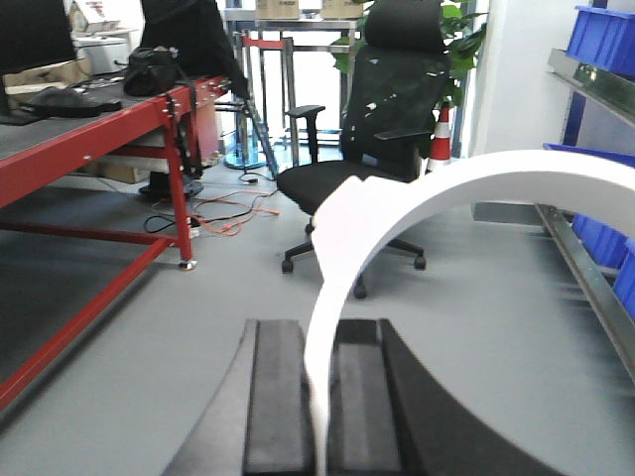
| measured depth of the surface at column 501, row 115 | 2.36 m |
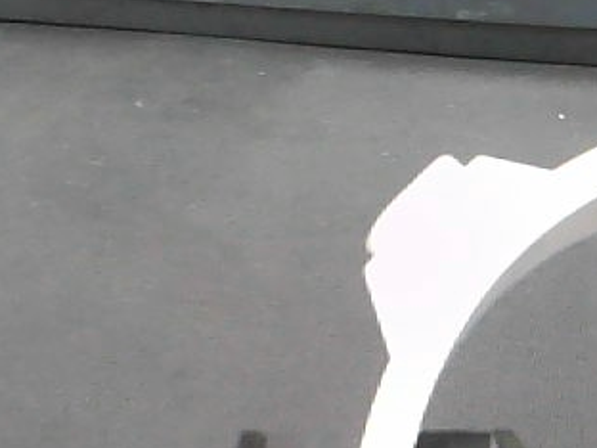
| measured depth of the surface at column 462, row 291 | 0.12 m |
